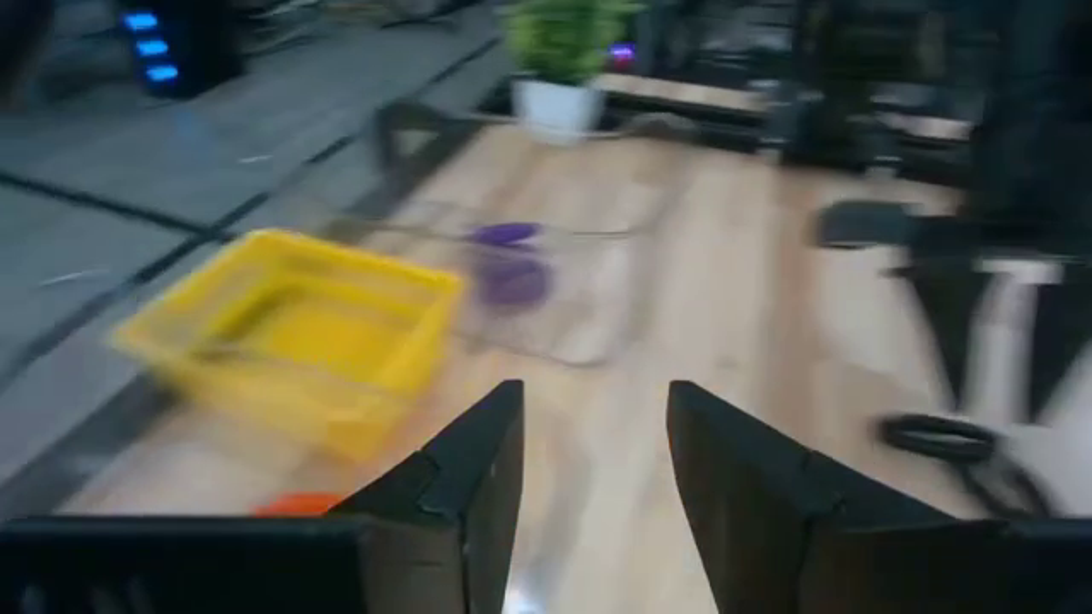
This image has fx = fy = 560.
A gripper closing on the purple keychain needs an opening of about 54 mm.
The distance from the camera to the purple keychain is 419 mm.
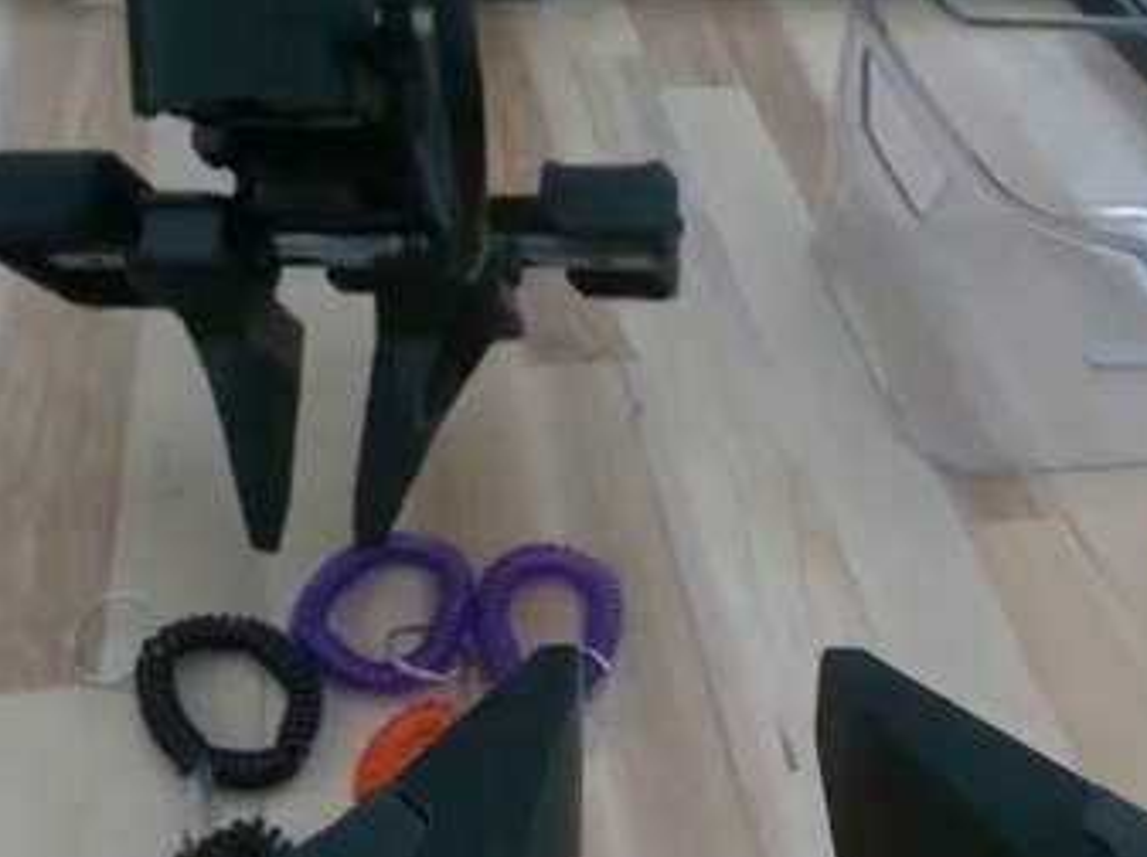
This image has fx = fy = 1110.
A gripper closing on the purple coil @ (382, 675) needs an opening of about 46 mm.
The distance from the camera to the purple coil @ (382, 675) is 293 mm.
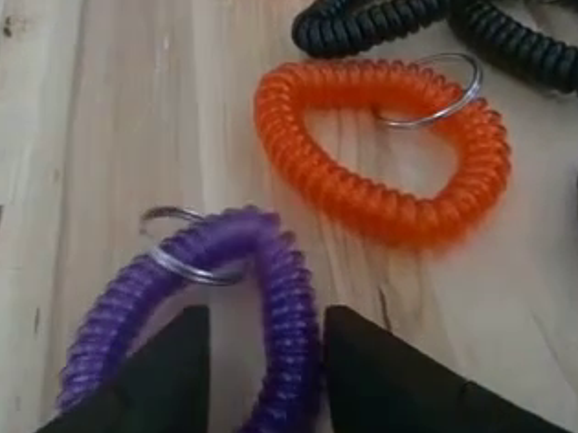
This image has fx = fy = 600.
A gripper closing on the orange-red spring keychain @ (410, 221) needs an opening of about 51 mm.
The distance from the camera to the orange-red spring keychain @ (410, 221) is 120 mm.
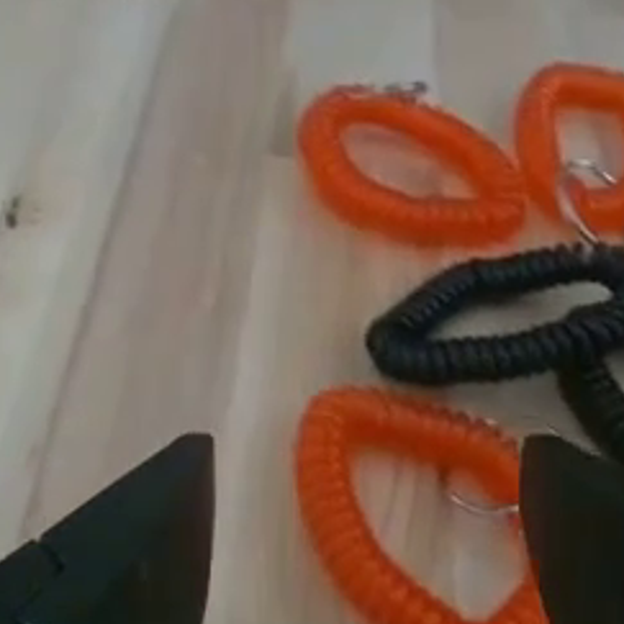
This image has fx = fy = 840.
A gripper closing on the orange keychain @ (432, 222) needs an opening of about 52 mm.
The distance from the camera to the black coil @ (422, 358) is 169 mm.
